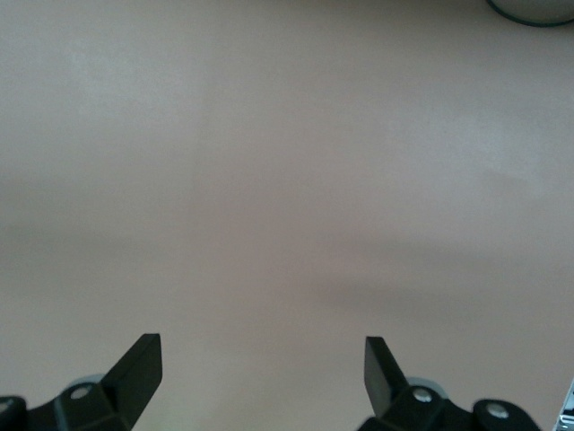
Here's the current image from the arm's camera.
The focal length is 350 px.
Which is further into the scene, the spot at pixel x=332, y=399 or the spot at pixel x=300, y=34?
spot at pixel x=332, y=399
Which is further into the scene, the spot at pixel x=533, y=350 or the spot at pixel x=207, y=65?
spot at pixel x=533, y=350
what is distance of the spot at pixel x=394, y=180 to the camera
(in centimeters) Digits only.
56.9
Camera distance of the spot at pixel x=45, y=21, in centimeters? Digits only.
50.2
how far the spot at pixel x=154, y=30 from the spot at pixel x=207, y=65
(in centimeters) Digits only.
9.1
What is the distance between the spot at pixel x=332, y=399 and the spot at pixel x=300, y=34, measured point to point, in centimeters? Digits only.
62.9
